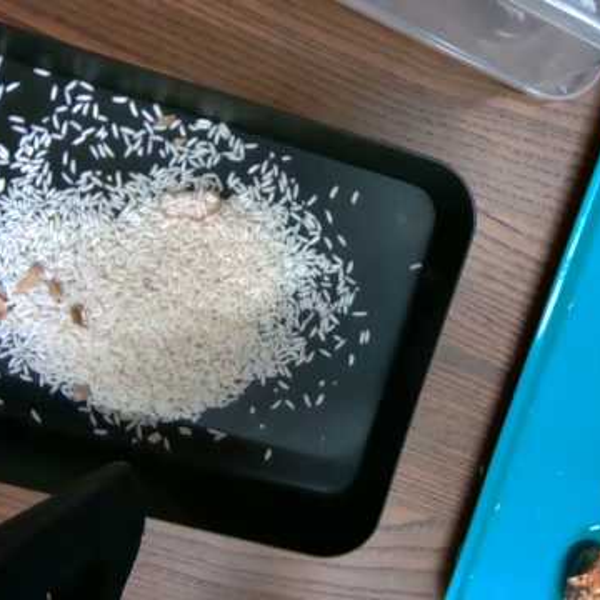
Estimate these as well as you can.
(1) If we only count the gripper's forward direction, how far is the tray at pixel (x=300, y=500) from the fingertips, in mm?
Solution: 135
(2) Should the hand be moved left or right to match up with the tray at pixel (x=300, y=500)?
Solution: left
